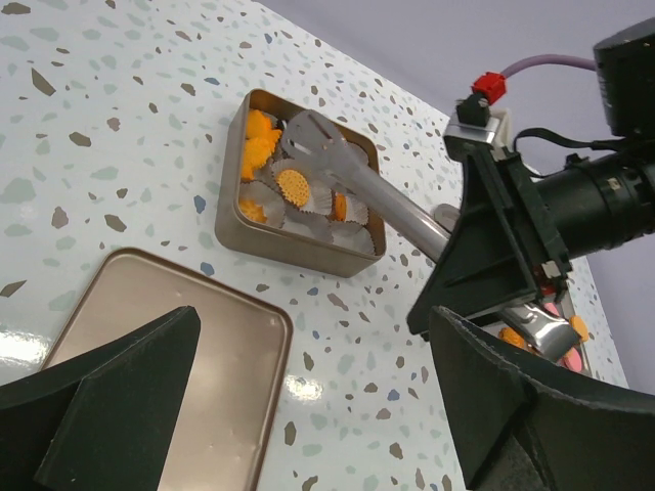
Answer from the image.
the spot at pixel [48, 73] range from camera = 15.1 inches
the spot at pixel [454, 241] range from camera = 10.0 inches
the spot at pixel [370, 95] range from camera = 27.0 inches
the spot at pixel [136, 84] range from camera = 17.1 inches
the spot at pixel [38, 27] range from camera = 15.7 inches
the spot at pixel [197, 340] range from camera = 5.8 inches
